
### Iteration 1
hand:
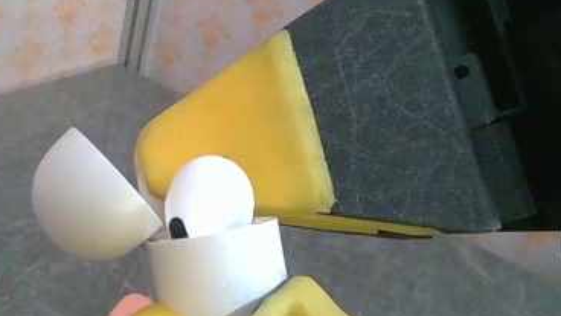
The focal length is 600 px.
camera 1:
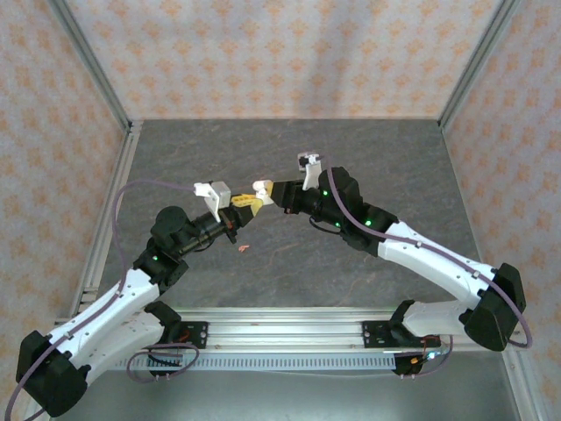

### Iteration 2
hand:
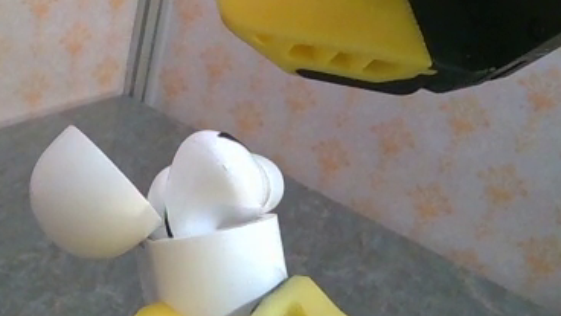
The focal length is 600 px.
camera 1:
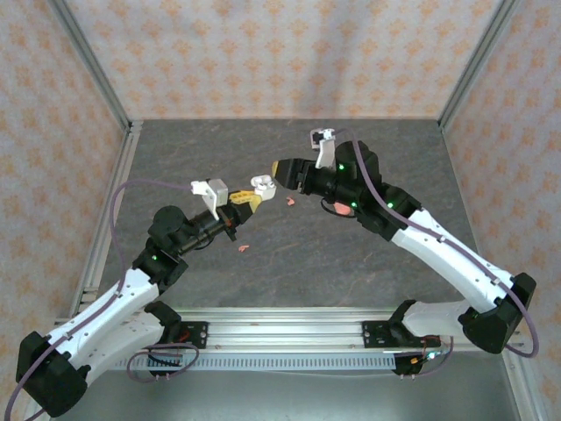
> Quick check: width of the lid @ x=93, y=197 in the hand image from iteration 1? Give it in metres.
approximately 0.019 metres
